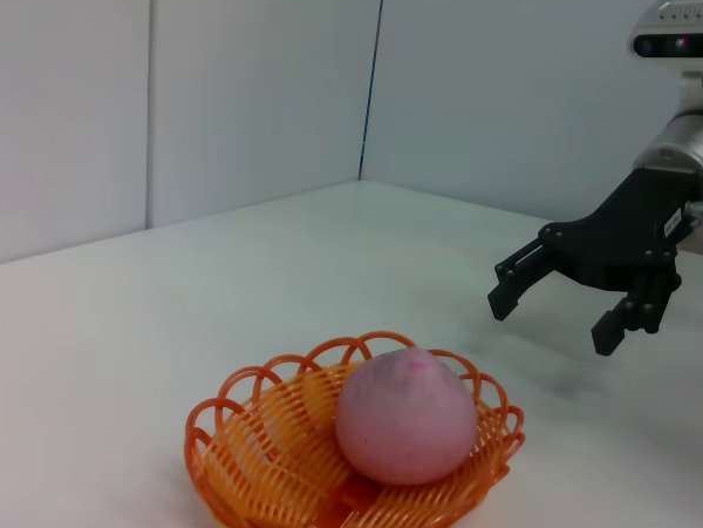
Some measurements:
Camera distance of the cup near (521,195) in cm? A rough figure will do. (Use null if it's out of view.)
null
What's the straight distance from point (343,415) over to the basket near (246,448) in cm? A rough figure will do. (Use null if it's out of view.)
4 cm
